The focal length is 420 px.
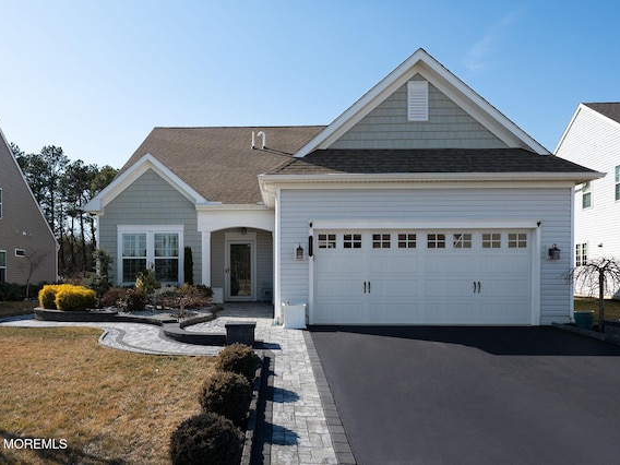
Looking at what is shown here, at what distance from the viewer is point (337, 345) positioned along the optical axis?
9.04m

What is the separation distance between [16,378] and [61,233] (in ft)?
130

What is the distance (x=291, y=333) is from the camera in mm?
10249

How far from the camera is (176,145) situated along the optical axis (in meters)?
20.5

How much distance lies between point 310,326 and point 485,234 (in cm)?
539

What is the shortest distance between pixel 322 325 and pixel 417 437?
6.55m

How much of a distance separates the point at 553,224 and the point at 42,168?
41.5 metres

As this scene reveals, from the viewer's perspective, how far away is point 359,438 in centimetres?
465

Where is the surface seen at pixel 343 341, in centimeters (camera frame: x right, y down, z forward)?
(75, 245, 946)

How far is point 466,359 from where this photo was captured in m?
7.97

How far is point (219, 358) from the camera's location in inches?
243

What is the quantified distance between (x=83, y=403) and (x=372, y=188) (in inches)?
325

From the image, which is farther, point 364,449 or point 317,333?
point 317,333

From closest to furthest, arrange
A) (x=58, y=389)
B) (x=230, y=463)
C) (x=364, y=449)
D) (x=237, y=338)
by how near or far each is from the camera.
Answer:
(x=230, y=463) < (x=364, y=449) < (x=58, y=389) < (x=237, y=338)

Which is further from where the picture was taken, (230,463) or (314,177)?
(314,177)

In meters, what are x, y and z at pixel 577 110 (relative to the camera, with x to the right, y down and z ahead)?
(14.30, -6.50, 22.38)

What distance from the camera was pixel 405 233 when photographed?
11390 millimetres

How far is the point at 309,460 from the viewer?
13.5 feet

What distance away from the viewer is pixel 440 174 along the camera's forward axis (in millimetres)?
11033

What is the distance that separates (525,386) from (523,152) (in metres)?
7.70

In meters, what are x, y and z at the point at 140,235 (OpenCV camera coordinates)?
(-6.45, 0.10, 15.87)

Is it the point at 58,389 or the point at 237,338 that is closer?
the point at 58,389

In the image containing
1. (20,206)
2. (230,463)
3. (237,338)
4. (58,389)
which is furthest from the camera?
(20,206)
